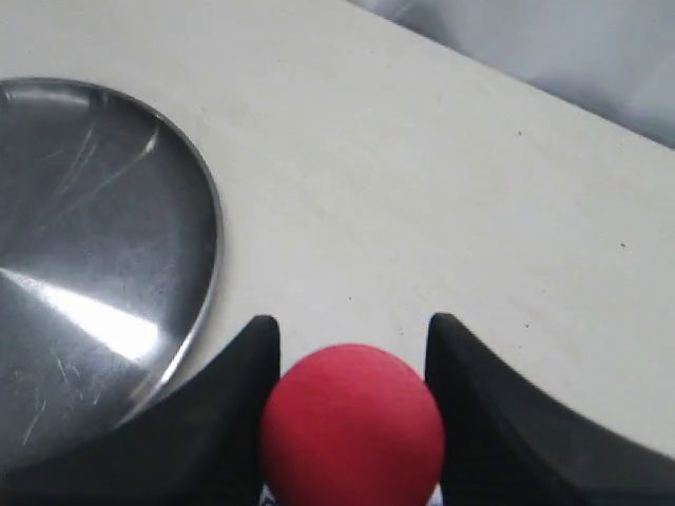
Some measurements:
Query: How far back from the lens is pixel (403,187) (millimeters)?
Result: Maybe 334 mm.
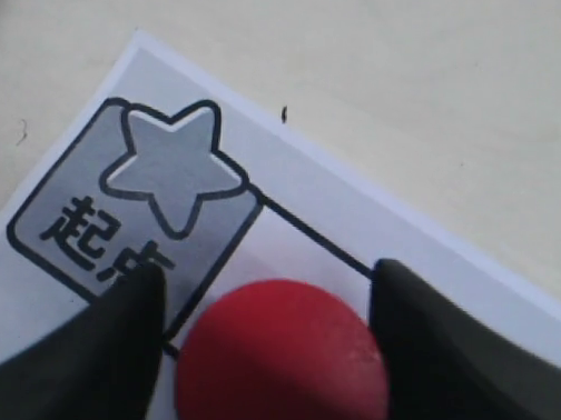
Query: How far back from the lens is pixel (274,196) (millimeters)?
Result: Maybe 148 mm.
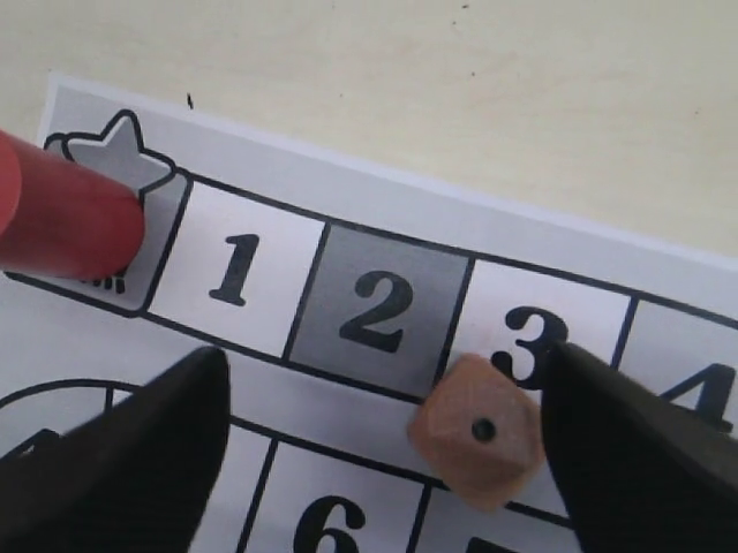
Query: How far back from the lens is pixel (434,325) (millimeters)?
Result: Maybe 170 mm.
